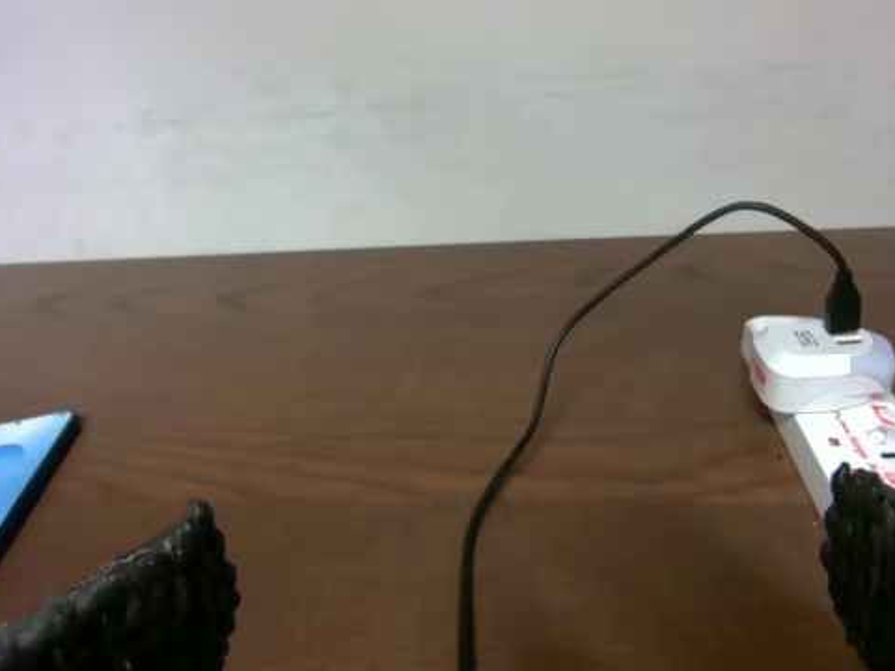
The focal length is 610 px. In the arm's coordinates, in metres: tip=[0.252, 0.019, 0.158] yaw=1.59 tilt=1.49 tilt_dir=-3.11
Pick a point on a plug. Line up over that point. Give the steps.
Plug: pixel (817, 351)
Spot straight below the gripper: below the picture
Gap right in the picture ≈ 0.156 m
Gap up in the picture ≈ 0.211 m
Picture right, in the arm's axes = (cos(yaw), sin(yaw)) = (cos(1.59), sin(1.59)) = (-0.019, 1.000)
Picture up, in the arm's axes = (-sin(yaw), cos(yaw)) = (-1.000, -0.019)
Move = gap right × picture right + gap up × picture up = 0.156 × (-0.019, 1.000) + 0.211 × (-1.000, -0.019) = (-0.214, 0.152) m
Goal = tip + move = (0.252, 0.019) + (-0.214, 0.152) = (0.038, 0.171) m
Distance to move = √((-0.214)² + 0.152²) = 0.262 m
Lined up already (within 0.02 m)? 0.262 ≥ 0.02, so no
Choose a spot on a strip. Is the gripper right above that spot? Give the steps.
Strip: pixel (879, 444)
Spot straight below the gripper: below the picture
Gap right in the picture ≈ 0.175 m
Gap up in the picture ≈ 0.171 m
Picture right, in the arm's axes = (cos(yaw), sin(yaw)) = (cos(1.59), sin(1.59)) = (-0.019, 1.000)
Picture up, in the arm's axes = (-sin(yaw), cos(yaw)) = (-1.000, -0.019)
Move = gap right × picture right + gap up × picture up = 0.175 × (-0.019, 1.000) + 0.171 × (-1.000, -0.019) = (-0.174, 0.172) m
Goal = tip + move = (0.252, 0.019) + (-0.174, 0.172) = (0.078, 0.191) m
Distance to move = √((-0.174)² + 0.172²) = 0.245 m
Lined up (within 0.02 m)? 0.245 ≥ 0.02, so no
